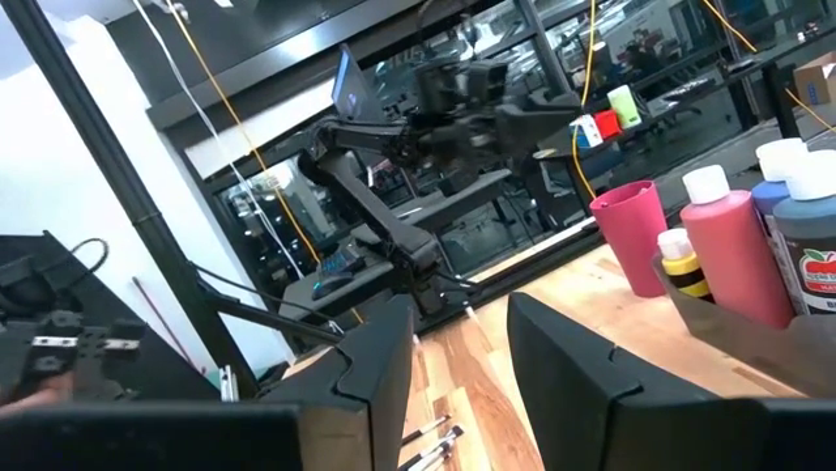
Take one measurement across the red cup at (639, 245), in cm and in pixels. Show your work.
Physical size ≈ 14.4 cm
Edge pixels: (620, 188), (656, 296)
Size in pixels = √((656 − 620)² + (296 − 188)²) = 114 px
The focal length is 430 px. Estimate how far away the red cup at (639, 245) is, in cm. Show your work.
Depth = focal length × physical size / size in pixels = 430 × 14.4 / 114 = 54.3 cm
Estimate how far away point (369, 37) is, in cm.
377.0
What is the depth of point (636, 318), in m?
0.499
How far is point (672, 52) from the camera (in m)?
3.623
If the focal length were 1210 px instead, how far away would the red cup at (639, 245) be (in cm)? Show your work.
Depth = focal length × physical size / size in pixels = 1210 × 14.4 / 114 = 152.8 cm
